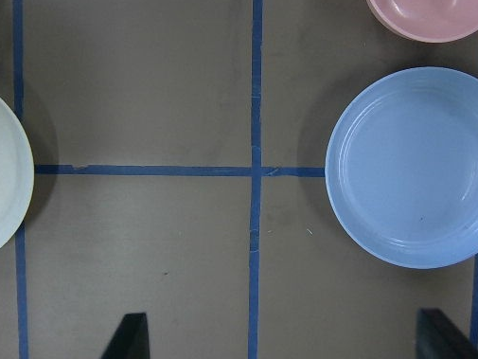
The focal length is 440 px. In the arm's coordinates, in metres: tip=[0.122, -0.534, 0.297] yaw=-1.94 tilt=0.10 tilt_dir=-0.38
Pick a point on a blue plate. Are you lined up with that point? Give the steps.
Blue plate: pixel (427, 159)
Going straight down, the gripper lands at: (259, 213)
Offset right in the image ≈ 0.175 m
Offset up in the image ≈ 0.054 m
Image right, in the arm's axes = (cos(yaw), sin(yaw)) = (cos(-1.94), sin(-1.94)) = (-0.361, -0.933)
Image up, in the arm's axes = (-sin(yaw), cos(yaw)) = (0.933, -0.361)
Move = offset right * image right + offset up * image up = 0.175 * (-0.361, -0.933) + 0.054 * (0.933, -0.361) = (-0.013, -0.183) m
Target = tip + move = (0.122, -0.534) + (-0.013, -0.183) = (0.109, -0.717) m
Length of the move = sqrt((-0.013)^2 + (-0.183)^2) = 0.183 m
Lined up (within 0.02 m)? 0.183 >= 0.02, so no
